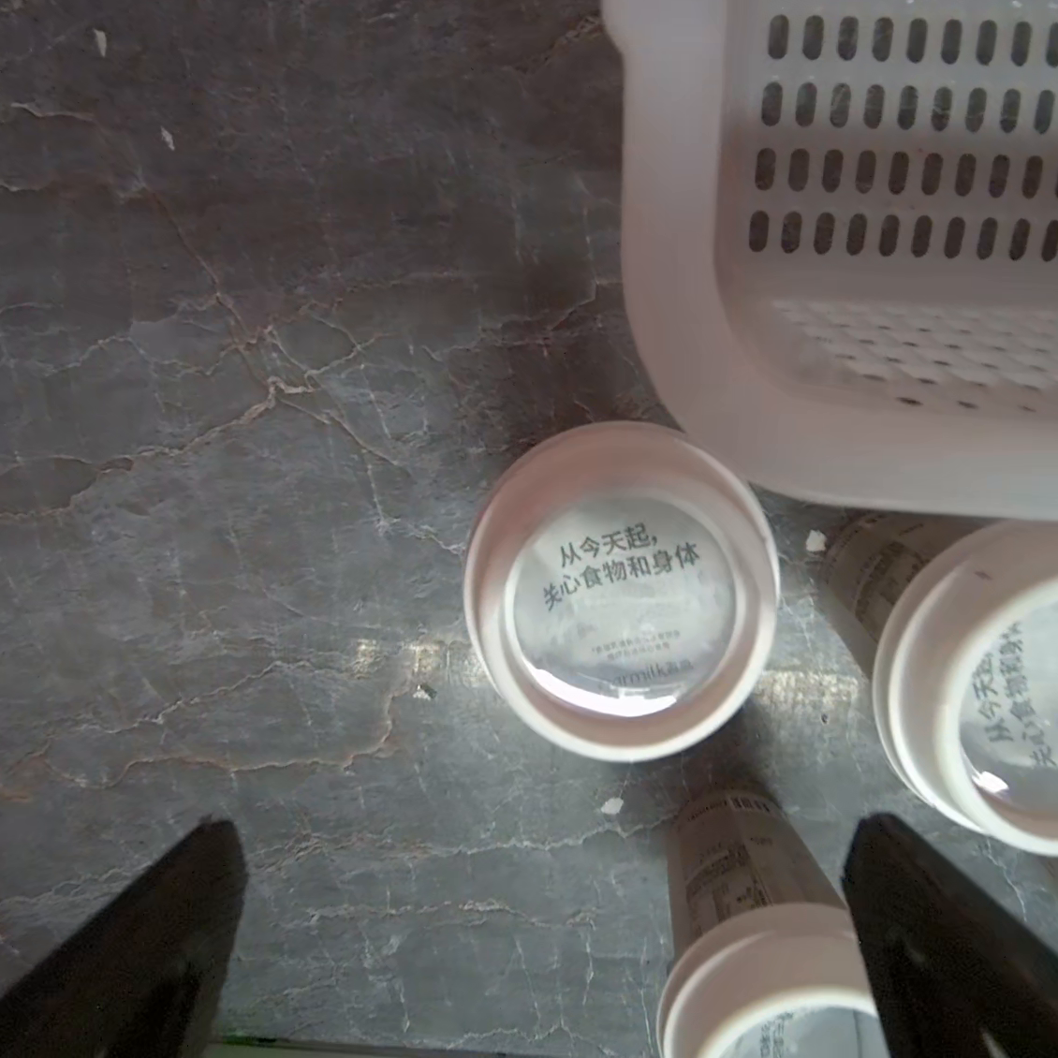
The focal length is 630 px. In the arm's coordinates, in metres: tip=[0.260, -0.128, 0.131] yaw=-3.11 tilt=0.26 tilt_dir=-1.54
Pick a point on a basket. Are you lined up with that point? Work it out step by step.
Basket: pixel (1035, 201)
Where the gripper would land: (547, 691)
Error right in the image ≈ 0.144 m
Error up in the image ≈ 0.107 m
Image right, in the arm's axes = (cos(yaw), sin(yaw)) = (cos(-3.11), sin(-3.11)) = (-1.000, -0.032)
Image up, in the arm's axes = (-sin(yaw), cos(yaw)) = (0.032, -1.000)
Move = error right × image right + error up × image up = 0.144 × (-1.000, -0.032) + 0.107 × (0.032, -1.000) = (-0.141, -0.112) m
Target = tip + move = (0.260, -0.128) + (-0.141, -0.112) = (0.119, -0.240) m
Length of the move = √((-0.141)² + (-0.112)²) = 0.180 m
Lined up (within 0.02 m)? 0.180 ≥ 0.02, so no
